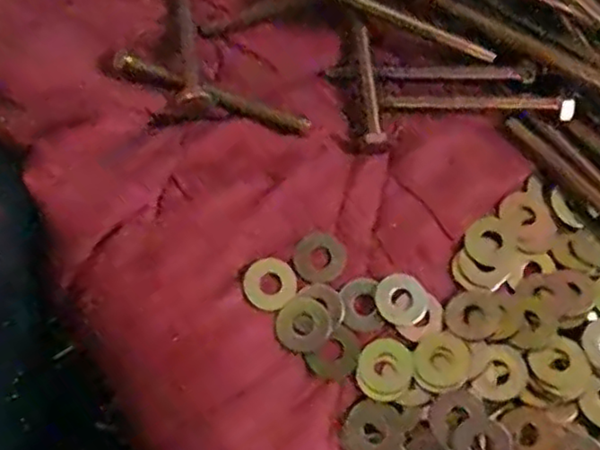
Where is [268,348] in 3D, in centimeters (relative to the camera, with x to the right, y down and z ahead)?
(-1.4, 5.6, 30.3)

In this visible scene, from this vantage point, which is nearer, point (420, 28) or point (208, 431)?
point (208, 431)

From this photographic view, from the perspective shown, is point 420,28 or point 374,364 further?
point 420,28

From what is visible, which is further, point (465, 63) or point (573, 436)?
point (465, 63)

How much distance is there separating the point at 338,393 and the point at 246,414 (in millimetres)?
42

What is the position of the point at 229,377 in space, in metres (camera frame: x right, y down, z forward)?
(-0.032, 0.068, 0.298)

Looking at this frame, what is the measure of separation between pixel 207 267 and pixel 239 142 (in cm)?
6.1

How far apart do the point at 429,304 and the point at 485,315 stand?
0.026 metres

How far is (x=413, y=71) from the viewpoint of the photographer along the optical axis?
1.098 ft

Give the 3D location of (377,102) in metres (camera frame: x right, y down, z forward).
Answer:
(0.038, -0.061, 0.331)

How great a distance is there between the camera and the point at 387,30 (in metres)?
0.333

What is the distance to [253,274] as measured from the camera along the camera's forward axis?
30.9 centimetres

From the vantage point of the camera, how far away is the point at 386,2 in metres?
0.331

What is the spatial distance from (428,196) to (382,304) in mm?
59

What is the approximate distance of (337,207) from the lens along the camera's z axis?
32.0 cm

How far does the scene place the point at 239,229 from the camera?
314 mm

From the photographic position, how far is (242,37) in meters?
0.340

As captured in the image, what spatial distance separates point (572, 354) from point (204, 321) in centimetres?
16.4

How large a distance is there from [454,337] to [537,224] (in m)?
0.071

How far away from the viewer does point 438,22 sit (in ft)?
1.101

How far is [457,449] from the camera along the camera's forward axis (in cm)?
28.8
